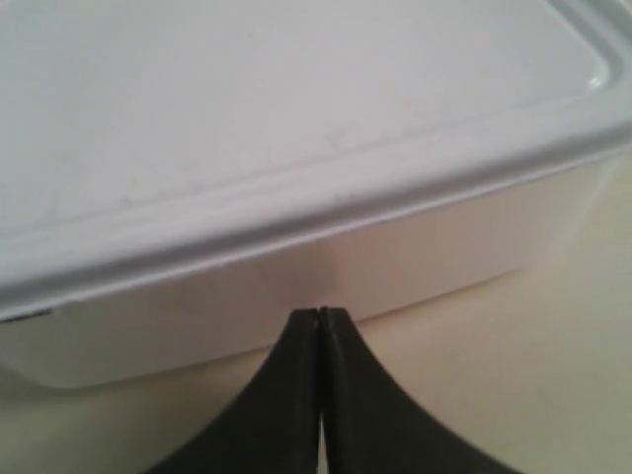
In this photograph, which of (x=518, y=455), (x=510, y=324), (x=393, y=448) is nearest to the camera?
(x=393, y=448)

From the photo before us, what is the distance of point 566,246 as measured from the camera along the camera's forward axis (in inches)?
5.94

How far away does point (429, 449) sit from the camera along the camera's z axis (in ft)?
0.208

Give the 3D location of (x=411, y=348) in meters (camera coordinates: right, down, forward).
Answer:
(0.027, 0.037, 0.135)

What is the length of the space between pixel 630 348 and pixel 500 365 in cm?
3.5

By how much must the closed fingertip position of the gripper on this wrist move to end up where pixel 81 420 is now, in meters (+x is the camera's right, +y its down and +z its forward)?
(-0.063, 0.023, 0.011)

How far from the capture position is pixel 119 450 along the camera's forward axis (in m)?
0.125

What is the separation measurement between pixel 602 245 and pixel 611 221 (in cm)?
1.1

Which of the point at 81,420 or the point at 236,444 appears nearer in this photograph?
the point at 236,444

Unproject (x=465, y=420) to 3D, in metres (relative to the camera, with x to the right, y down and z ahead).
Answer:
(0.038, 0.051, 0.122)

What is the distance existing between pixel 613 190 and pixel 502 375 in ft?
0.261

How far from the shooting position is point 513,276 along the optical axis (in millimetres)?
146

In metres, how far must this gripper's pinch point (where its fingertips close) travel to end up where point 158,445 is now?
0.050

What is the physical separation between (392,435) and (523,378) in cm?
7.6

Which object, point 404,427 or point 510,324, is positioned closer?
point 404,427

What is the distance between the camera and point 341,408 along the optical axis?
7.5cm

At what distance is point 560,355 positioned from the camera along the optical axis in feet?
0.429

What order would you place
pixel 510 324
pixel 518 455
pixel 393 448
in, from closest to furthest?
pixel 393 448 < pixel 518 455 < pixel 510 324

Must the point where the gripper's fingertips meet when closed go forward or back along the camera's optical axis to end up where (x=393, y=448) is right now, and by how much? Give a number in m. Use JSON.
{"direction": "back", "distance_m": 0.056}

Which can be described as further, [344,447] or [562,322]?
[562,322]

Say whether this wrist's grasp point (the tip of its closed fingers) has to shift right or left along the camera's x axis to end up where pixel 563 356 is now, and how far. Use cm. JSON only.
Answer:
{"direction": "right", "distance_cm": 6.4}

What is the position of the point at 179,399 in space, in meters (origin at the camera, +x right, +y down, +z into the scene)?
(-0.037, 0.050, 0.132)

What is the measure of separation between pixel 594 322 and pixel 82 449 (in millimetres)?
141

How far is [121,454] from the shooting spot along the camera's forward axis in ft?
0.409

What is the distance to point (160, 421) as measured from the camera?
129 millimetres

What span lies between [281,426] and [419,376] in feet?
0.229

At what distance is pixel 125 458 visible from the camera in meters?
0.124
